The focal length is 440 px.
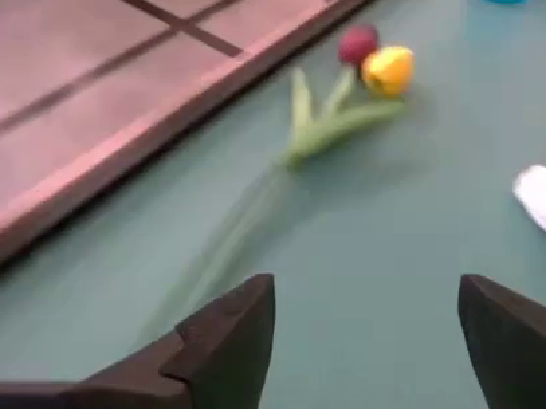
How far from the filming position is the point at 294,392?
211 mm

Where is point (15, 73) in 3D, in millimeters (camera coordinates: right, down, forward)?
(-986, -508, 1845)

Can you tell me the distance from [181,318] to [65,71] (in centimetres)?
186.6

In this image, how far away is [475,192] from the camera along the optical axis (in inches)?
11.05

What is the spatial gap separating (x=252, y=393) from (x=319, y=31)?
35.9cm

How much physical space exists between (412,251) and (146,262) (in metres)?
0.157

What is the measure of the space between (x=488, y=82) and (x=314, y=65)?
14.9cm

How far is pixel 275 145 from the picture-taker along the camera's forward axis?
12.32 inches

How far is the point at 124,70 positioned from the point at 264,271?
1.779 m

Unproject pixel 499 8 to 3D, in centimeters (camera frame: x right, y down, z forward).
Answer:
(23.2, -20.2, 42.3)

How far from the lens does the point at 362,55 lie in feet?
1.120

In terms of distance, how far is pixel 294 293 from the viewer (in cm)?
24.4

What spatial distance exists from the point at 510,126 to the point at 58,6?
7.670 feet

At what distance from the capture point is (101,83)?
70.29 inches

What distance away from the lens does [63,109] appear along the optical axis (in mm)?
1702

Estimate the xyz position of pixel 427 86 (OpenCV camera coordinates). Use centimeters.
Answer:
(12.9, -9.8, 35.1)

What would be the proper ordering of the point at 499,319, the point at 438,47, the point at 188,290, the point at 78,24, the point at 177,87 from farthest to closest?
1. the point at 78,24
2. the point at 177,87
3. the point at 438,47
4. the point at 188,290
5. the point at 499,319

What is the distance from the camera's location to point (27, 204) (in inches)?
10.86

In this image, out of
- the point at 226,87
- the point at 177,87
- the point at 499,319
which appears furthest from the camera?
the point at 177,87

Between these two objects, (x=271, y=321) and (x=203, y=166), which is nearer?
(x=271, y=321)

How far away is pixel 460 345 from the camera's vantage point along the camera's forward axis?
21.8cm

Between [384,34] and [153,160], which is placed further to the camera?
[384,34]
